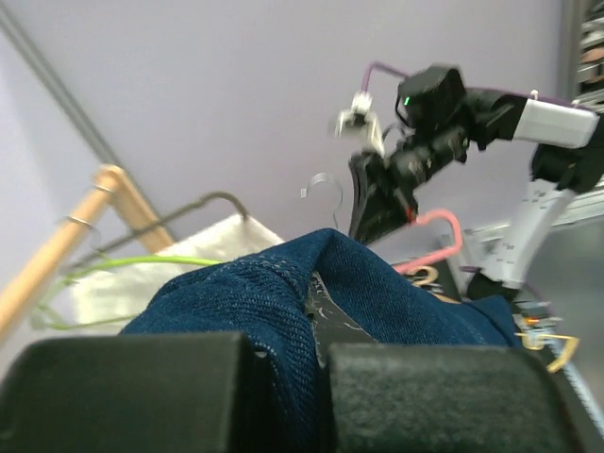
Distance between the surface at (109,223) and the surface at (81,60) please
Use cm. -> Somewhere around 35.6 cm.
I want the one farther from the camera, the surface at (215,31) or the surface at (188,166). -> Looks like the surface at (188,166).
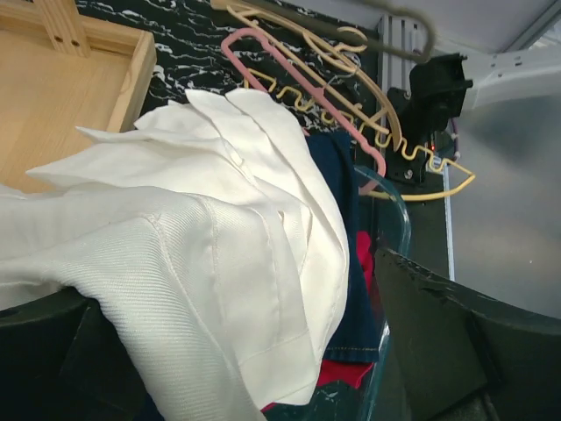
Distance between the surface at (198,376) and the surface at (536,142) please
Use cm. -> Somewhere around 81.5 cm.
I want the one farther from the camera, the surface at (316,281) or the surface at (536,142). -> Looks like the surface at (536,142).
